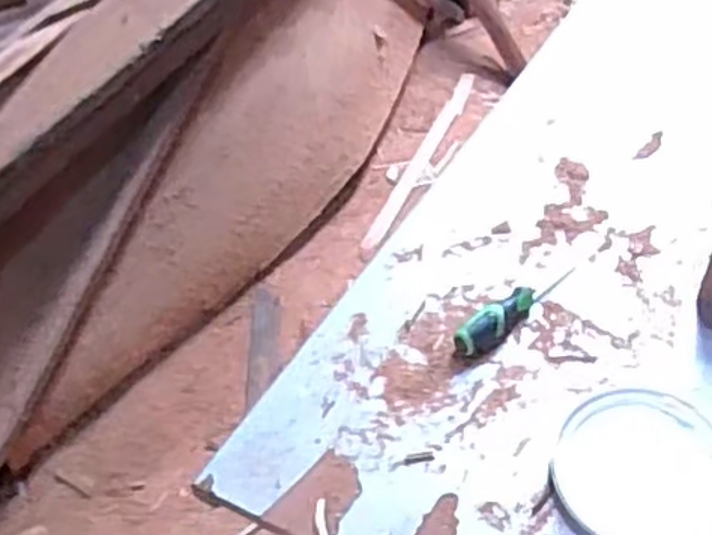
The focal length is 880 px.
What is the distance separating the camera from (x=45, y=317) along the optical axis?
60.24 inches

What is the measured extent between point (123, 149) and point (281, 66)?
0.404 m

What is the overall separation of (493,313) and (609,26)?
1.772ft

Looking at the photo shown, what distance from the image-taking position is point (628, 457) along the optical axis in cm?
80.4

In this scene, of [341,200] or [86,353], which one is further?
[341,200]

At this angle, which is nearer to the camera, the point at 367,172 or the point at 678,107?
the point at 678,107

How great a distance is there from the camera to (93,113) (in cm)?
139.4

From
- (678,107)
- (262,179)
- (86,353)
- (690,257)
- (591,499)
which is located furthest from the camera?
(262,179)

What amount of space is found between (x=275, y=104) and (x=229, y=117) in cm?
13.1

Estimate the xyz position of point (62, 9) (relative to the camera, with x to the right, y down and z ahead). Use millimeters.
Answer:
(-423, -373, 1433)

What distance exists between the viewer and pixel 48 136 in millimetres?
1334

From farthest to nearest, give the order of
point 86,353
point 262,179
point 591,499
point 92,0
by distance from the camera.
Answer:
point 262,179, point 86,353, point 92,0, point 591,499

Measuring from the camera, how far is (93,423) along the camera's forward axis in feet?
5.555

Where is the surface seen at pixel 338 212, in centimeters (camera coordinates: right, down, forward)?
(-3.4, -12.4, 212.2)

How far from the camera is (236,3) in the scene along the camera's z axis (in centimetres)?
160.0

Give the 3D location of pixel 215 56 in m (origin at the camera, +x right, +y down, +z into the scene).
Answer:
(-0.231, -0.355, 1.611)

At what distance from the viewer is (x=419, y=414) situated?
862 mm

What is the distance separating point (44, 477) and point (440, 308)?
3.276 ft

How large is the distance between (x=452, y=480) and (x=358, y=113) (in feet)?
4.446

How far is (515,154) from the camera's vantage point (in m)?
1.111

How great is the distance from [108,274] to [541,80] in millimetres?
837

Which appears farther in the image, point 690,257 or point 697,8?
point 697,8

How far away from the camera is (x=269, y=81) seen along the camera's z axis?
5.846ft
